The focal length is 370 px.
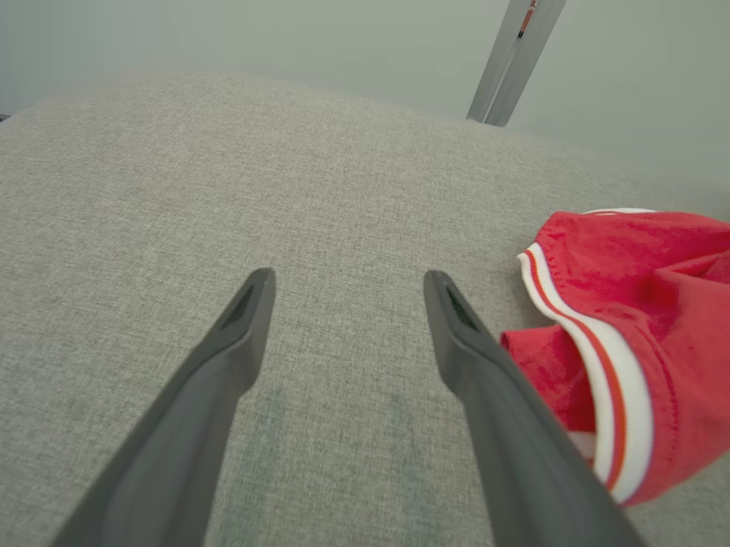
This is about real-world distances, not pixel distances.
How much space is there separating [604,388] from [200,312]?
15.3 centimetres

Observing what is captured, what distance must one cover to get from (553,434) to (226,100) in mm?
326

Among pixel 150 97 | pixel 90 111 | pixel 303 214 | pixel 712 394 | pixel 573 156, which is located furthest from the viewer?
pixel 573 156

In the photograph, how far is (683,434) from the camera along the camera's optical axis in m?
0.111

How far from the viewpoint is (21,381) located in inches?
5.08

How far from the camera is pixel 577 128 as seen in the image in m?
0.678

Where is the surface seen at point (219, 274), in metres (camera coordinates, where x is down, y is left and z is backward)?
(0.001, 0.070, -0.175)

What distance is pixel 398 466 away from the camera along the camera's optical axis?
137 millimetres

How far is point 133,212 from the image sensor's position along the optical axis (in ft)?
0.630

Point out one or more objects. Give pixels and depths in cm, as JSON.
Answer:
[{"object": "striped sleeve hem", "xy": [597, 365], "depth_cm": 12.5}]

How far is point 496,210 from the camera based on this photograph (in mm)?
244

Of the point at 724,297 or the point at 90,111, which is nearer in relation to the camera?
the point at 724,297

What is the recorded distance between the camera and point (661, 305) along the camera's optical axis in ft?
0.519

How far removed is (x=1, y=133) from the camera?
0.237 m

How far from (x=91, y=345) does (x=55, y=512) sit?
0.059 metres

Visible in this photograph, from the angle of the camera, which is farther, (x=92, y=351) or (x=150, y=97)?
(x=150, y=97)

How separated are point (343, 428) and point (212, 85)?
31.8cm

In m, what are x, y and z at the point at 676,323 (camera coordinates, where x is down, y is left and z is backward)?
(0.018, -0.111, -0.138)
